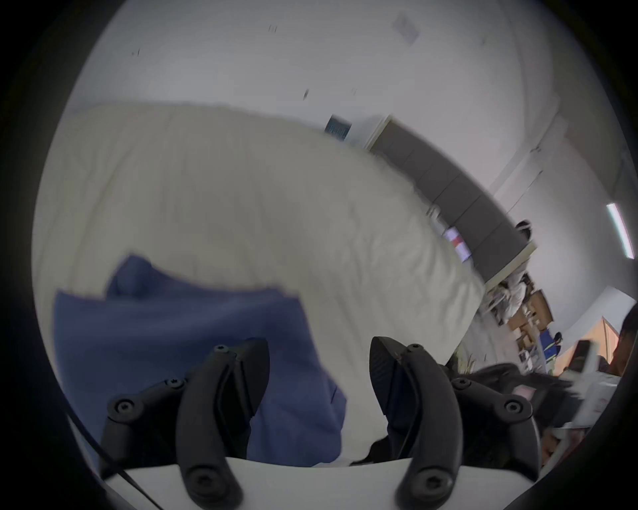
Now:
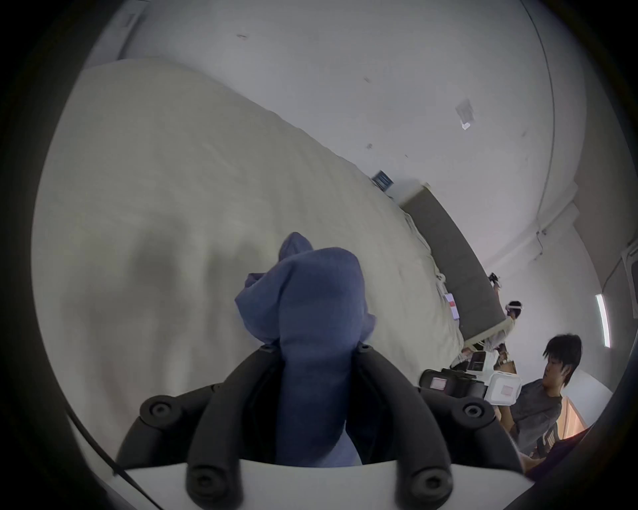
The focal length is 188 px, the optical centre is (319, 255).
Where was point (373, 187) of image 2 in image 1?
[323, 133]
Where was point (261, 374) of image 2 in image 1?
on the gripper
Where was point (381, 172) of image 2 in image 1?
[333, 117]
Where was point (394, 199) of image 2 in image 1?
[357, 143]
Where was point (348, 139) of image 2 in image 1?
[278, 94]
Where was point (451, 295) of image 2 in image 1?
[453, 230]
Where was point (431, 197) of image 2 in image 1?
[400, 129]
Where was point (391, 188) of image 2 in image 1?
[350, 131]
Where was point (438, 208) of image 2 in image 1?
[411, 136]
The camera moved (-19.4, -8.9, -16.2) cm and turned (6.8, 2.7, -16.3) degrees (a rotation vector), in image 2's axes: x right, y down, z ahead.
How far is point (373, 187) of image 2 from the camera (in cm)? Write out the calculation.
In image 1: (323, 133)
Lens distortion: too large to triangulate
Depth ≈ 110.4 cm
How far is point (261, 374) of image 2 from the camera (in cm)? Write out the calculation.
In image 1: it moves with the camera, so can't triangulate
Depth ≈ 7.1 cm
